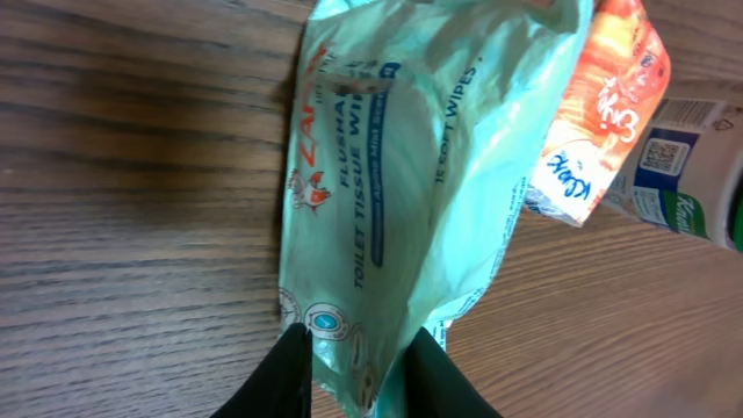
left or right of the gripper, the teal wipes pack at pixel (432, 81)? right
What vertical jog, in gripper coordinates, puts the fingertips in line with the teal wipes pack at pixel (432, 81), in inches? 2.4 in up
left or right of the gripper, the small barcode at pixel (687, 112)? right
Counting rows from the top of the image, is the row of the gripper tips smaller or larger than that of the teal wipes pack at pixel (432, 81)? larger
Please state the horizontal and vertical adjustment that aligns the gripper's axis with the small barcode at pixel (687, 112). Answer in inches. 5.1 in right / 1.7 in up
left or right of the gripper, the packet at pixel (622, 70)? right
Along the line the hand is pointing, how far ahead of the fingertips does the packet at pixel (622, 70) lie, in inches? about 2.9 in
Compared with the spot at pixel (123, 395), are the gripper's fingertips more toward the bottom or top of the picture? top
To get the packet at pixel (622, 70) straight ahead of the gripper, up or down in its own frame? up
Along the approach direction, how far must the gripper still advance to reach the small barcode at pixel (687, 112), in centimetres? about 8.4 cm
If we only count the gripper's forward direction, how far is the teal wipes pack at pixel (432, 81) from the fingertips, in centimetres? about 1.3 cm
